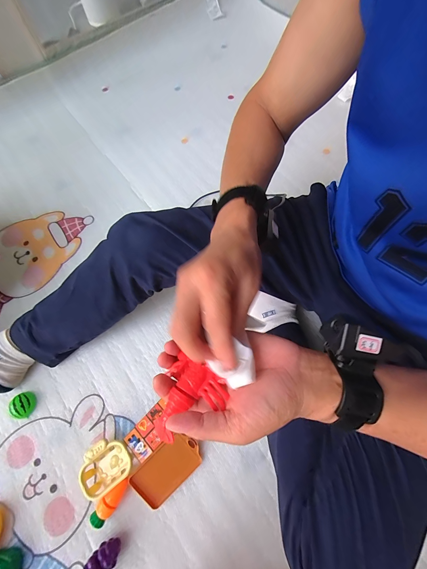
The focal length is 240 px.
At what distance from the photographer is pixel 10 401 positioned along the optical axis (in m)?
0.51

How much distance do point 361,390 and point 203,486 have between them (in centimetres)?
40.7

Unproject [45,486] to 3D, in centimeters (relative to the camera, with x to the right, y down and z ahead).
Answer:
(-32.1, 38.5, 46.9)

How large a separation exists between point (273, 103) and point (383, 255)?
234 millimetres

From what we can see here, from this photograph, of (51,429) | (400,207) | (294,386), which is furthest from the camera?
(51,429)

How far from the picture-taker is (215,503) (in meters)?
0.45

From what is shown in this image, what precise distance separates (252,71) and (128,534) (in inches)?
66.09

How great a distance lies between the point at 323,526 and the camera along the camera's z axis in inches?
11.70

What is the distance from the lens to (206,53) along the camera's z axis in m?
1.01

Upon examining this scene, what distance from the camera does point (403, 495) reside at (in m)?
0.30

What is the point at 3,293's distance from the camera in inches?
24.34

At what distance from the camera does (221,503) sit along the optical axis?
454 millimetres

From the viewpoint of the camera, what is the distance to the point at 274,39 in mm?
1126

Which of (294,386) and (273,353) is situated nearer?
(294,386)

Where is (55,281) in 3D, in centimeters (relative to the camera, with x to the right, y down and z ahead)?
(-40.9, -0.8, 62.5)

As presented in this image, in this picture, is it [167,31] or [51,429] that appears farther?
[167,31]

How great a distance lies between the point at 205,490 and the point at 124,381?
259 millimetres

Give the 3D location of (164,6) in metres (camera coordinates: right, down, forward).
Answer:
(-0.199, -1.129, 0.958)

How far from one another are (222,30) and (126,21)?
0.40 meters

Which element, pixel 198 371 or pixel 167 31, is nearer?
pixel 198 371

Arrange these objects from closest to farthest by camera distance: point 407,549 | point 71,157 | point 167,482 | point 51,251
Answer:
point 407,549
point 167,482
point 51,251
point 71,157

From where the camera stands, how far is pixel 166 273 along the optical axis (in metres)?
0.43

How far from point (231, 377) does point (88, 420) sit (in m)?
0.45
